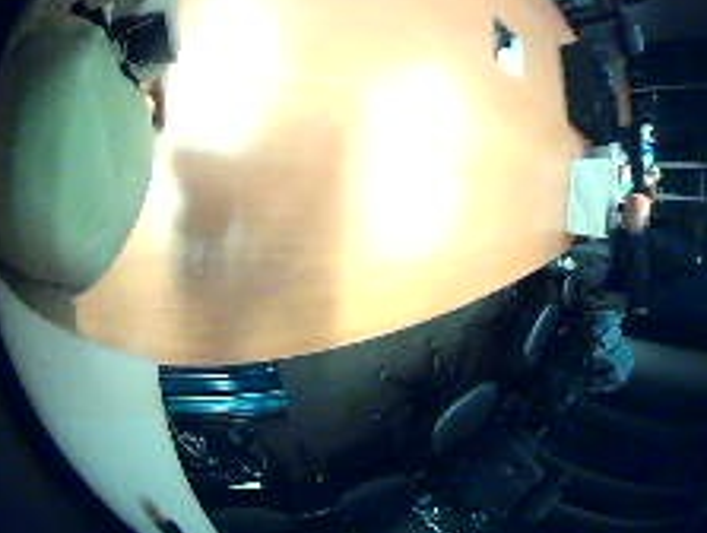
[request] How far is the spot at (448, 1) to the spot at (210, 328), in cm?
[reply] 76.1
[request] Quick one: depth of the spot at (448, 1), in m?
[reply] 0.270
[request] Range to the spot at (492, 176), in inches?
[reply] 18.0
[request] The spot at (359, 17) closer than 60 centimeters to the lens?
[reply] Yes.
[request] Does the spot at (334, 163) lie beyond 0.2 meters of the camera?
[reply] Yes.
